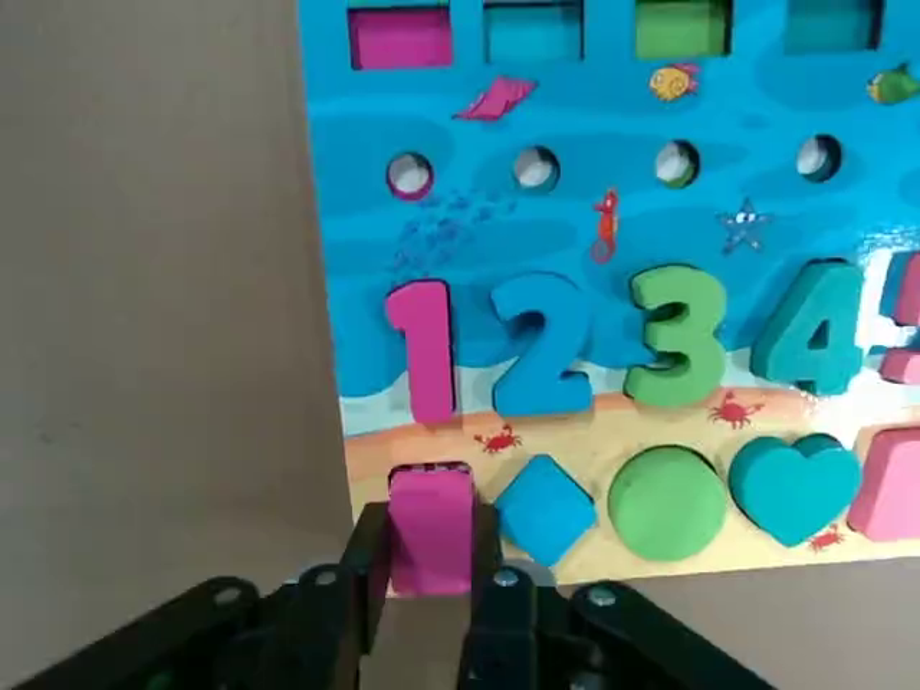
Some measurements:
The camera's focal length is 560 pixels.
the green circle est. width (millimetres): 35
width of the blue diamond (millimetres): 28
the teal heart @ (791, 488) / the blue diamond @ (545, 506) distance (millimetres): 75
